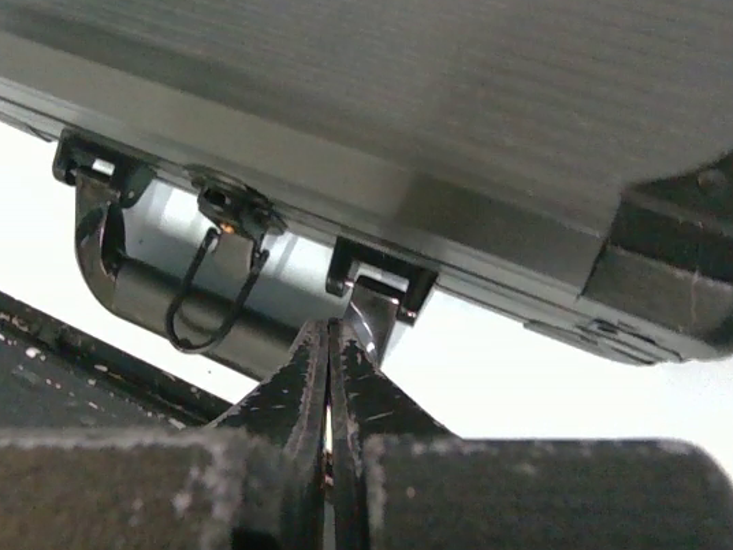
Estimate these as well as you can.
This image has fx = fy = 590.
Operator: Measure the straight-line distance from pixel x=445, y=119 to pixel x=408, y=416. I need it in cm.
Robot: about 8.5 cm
Operator: Checking: how far is pixel x=354, y=132 from pixel x=446, y=119? I need it in cm.
Robot: about 2.3 cm
Operator: How far are pixel x=684, y=323 and pixel x=142, y=401 from each other? I need it in cm.
Robot: about 19.9 cm
Operator: is pixel x=445, y=119 further away than 30 cm from cam
Return a boolean.
Robot: false
Operator: Estimate how far from the lens pixel x=446, y=119 is. I need it in cm.
Robot: about 14.6 cm
